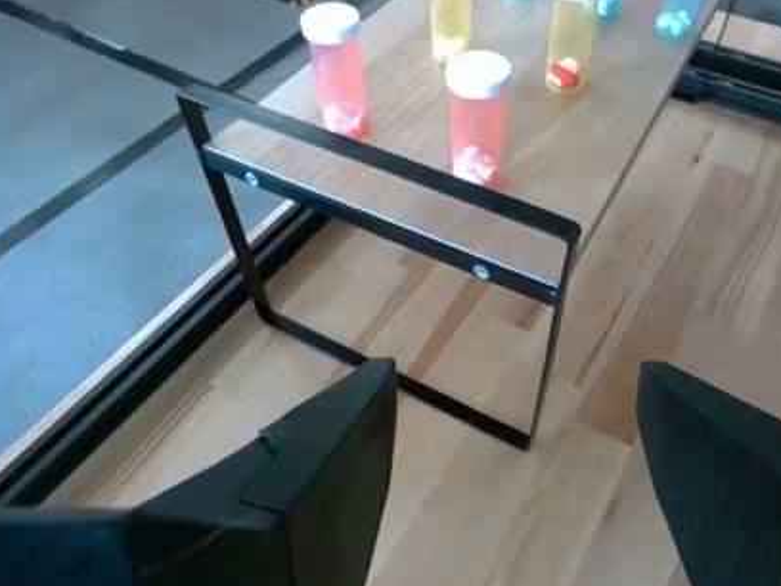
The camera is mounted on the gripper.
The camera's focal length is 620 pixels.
**Compared with the yellow bottle at column 454, row 6, which side edge of the frame is the pink white-capped medicine bottle at column 330, row 25 farther from, left or right?**
right

**If the yellow bottle at column 454, row 6 slid steadily rightward across the picture while the pink white-capped medicine bottle at column 330, row 25 stayed put, would their side-to-side gap shrink at first?**
no

